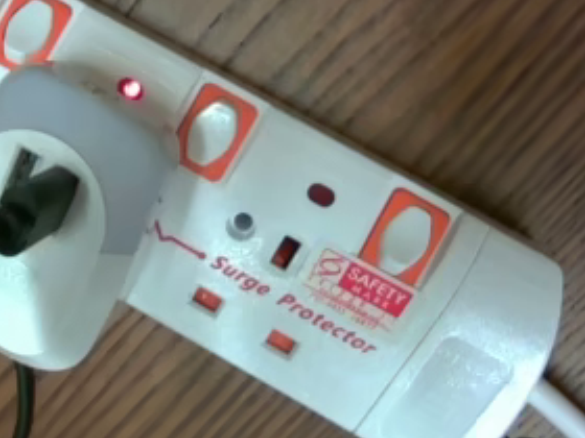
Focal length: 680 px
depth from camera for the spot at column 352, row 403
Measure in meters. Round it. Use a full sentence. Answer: From the viewpoint of this photo, the spot at column 352, row 403 is 0.18 m away.
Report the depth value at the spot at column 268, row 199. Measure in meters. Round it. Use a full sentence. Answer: The spot at column 268, row 199 has a depth from the camera of 0.17 m.
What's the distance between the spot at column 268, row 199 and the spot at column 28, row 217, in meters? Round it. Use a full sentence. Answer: In the real scene, the spot at column 268, row 199 and the spot at column 28, row 217 are separated by 0.07 m, point to point.
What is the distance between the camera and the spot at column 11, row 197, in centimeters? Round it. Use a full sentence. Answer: Measured from the camera, the spot at column 11, row 197 is 13 cm away.
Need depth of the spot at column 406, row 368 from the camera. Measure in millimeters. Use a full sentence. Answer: The spot at column 406, row 368 sits 180 mm from the camera.
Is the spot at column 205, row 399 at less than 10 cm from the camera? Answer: No.
